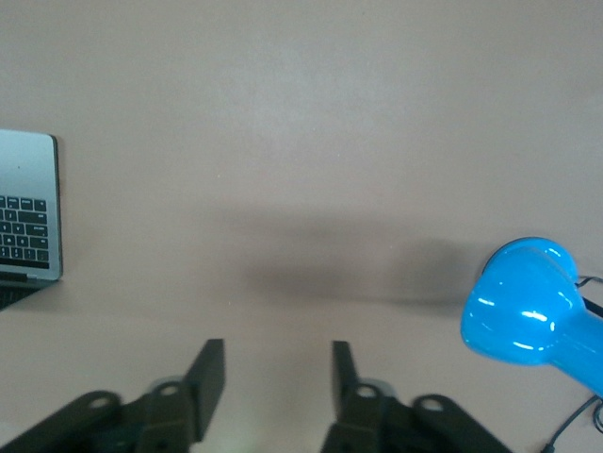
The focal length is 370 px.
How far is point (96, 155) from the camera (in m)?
0.508
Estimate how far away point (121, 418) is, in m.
0.108
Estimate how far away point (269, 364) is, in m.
0.577
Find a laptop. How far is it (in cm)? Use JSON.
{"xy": [30, 219], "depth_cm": 51.9}
